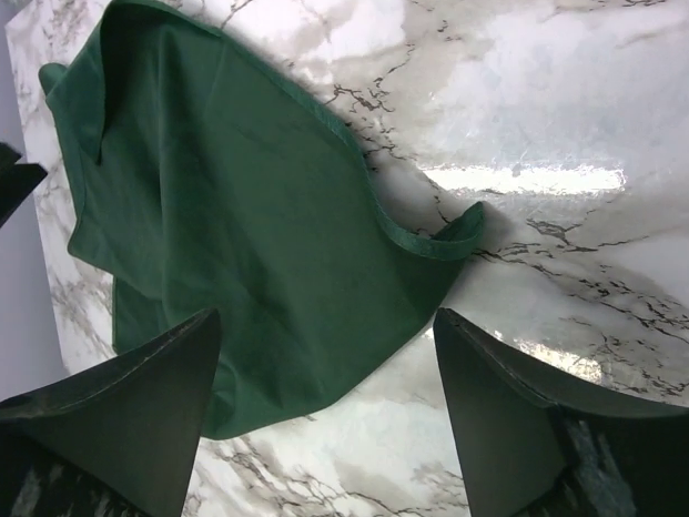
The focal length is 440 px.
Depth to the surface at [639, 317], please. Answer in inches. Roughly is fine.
6 inches from the camera.
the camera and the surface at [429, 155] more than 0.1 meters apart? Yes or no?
Yes.
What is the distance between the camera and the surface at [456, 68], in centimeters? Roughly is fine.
The surface at [456, 68] sits about 17 centimeters away.
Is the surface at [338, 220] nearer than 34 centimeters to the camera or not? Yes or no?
Yes.
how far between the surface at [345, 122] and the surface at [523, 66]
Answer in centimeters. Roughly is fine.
It comes to 8 centimeters.
